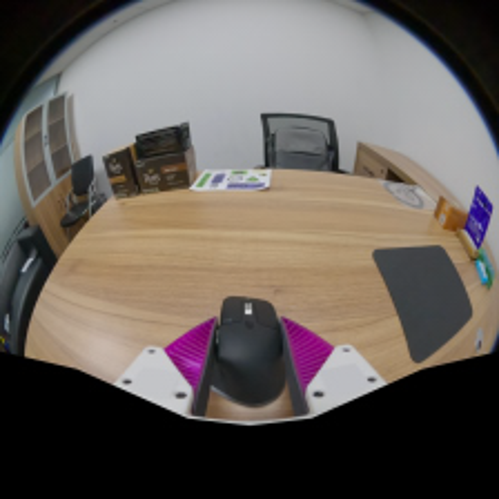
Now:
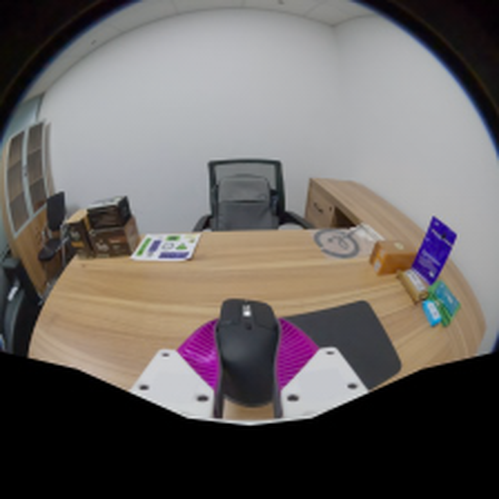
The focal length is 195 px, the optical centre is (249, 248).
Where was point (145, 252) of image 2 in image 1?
[208, 184]
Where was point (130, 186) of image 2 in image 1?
hidden
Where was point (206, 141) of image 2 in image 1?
[250, 100]
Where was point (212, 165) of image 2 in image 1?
[266, 117]
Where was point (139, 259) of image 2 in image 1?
[200, 190]
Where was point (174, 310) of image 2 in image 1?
[263, 237]
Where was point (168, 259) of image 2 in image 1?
[238, 189]
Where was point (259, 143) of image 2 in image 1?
[305, 105]
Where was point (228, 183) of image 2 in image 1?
[284, 134]
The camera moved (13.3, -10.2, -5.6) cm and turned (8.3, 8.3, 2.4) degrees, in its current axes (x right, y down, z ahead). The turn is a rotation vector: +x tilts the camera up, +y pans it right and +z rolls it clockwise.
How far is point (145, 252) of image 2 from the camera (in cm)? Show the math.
Same point in image 1: (208, 184)
Lens distortion: too large to triangulate
Depth by eye ≈ 53.3 cm
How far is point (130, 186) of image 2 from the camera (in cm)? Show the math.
Same point in image 1: hidden, so can't triangulate
Depth by eye ≈ 152.2 cm
